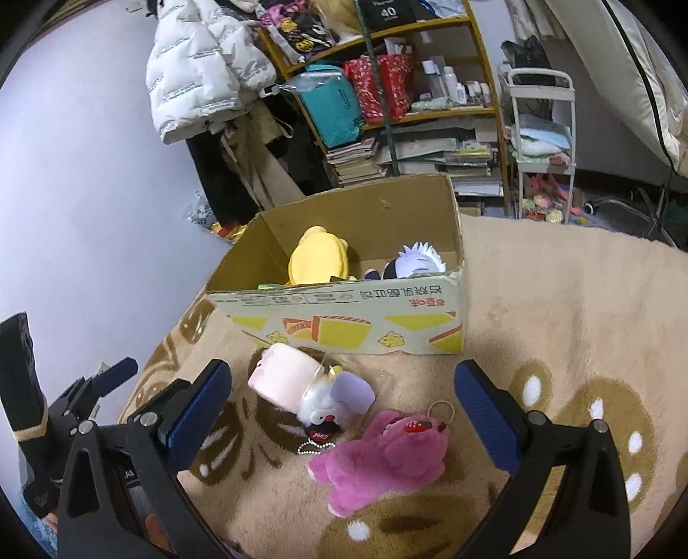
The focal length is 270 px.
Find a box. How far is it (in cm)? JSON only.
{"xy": [412, 315], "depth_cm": 19.3}
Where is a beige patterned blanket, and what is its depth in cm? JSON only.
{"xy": [562, 307], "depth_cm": 20.5}
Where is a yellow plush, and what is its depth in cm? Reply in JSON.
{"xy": [318, 257], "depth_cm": 30.1}
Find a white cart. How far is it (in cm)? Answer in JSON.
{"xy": [519, 92], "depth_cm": 41.7}
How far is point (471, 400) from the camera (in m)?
0.084
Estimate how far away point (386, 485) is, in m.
0.153
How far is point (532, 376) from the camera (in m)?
0.183
